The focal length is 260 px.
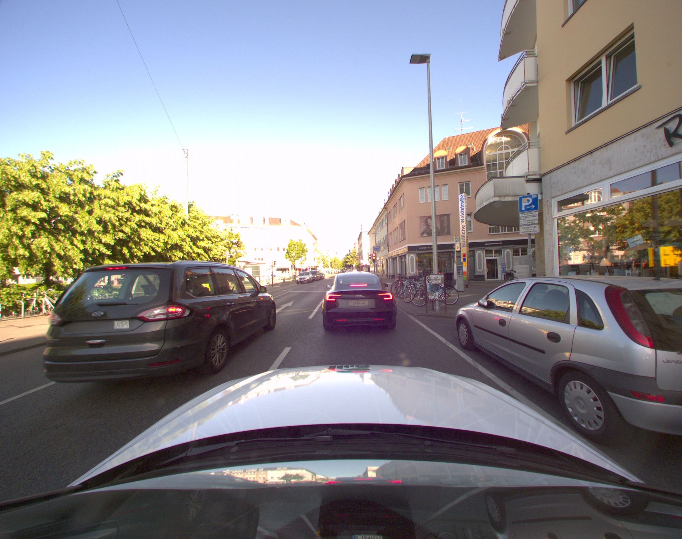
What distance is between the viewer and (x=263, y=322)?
19.7ft

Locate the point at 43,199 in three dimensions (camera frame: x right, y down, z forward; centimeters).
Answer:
(-1183, -263, 997)

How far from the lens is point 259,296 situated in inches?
232

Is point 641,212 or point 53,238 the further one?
point 641,212

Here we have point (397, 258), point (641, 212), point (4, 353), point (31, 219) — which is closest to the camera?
point (4, 353)

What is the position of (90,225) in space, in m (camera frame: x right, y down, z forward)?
(-11.61, -1.92, 11.61)

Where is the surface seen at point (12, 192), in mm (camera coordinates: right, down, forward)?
(-12884, -2895, 9872)

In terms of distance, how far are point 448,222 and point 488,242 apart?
164 inches

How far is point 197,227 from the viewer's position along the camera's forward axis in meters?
19.8

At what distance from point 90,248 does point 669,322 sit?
17518mm

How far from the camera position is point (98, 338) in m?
2.82

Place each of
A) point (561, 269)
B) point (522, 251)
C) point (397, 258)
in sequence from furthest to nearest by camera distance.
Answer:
point (397, 258)
point (522, 251)
point (561, 269)

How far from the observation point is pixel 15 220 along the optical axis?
948cm

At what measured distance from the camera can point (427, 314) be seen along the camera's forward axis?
821 centimetres

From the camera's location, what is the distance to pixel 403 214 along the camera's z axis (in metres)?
29.1

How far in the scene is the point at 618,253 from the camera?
21.6 feet

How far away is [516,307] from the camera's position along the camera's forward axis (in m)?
3.35

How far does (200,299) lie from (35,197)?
11745 millimetres

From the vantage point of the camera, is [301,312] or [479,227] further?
[479,227]

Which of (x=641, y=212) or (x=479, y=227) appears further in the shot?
(x=479, y=227)

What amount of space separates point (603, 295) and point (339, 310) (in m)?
4.36

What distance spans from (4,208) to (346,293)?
1383 cm

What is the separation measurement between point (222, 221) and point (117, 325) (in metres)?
81.8
